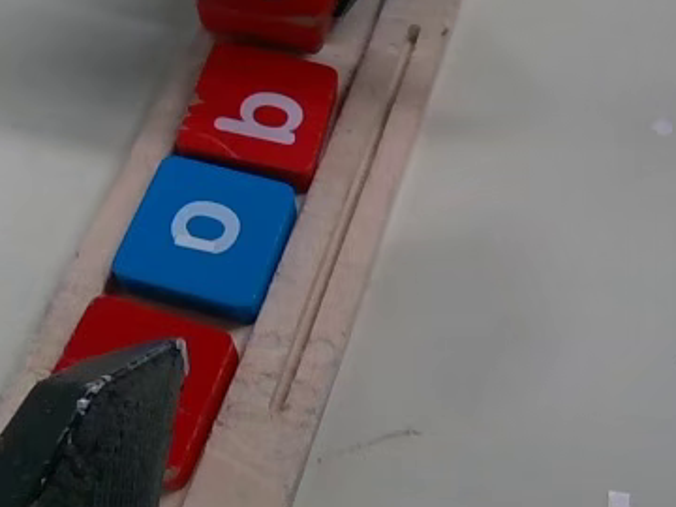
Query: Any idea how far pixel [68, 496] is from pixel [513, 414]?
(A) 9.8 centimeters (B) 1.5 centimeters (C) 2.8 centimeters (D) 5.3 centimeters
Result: A
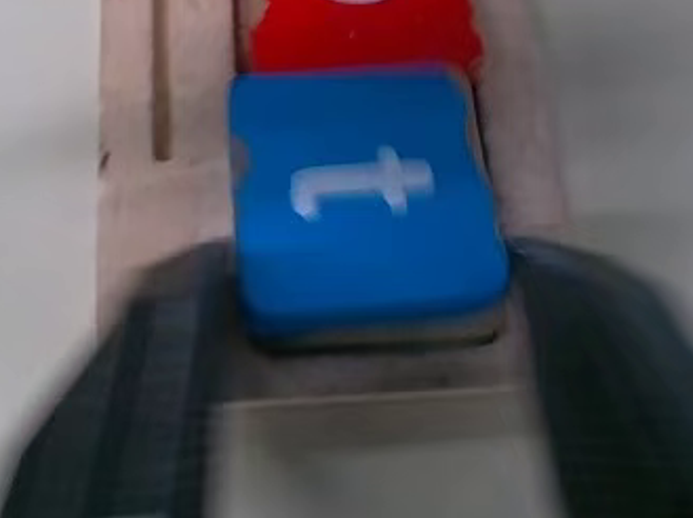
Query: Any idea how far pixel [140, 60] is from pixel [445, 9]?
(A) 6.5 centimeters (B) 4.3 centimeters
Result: B
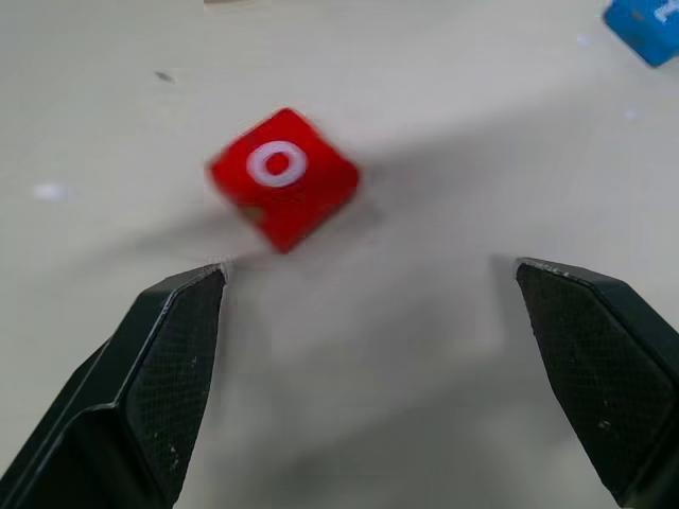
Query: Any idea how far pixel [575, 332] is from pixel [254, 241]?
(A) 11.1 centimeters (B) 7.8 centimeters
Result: B
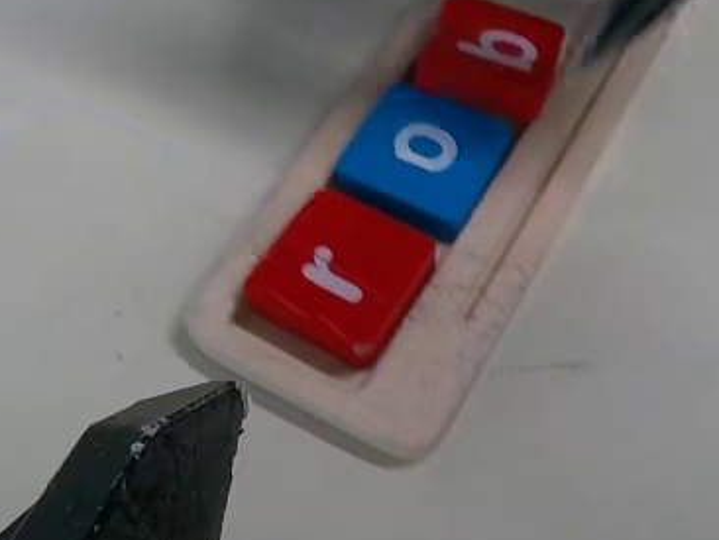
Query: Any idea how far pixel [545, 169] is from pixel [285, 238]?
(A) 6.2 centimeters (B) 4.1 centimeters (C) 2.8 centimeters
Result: A
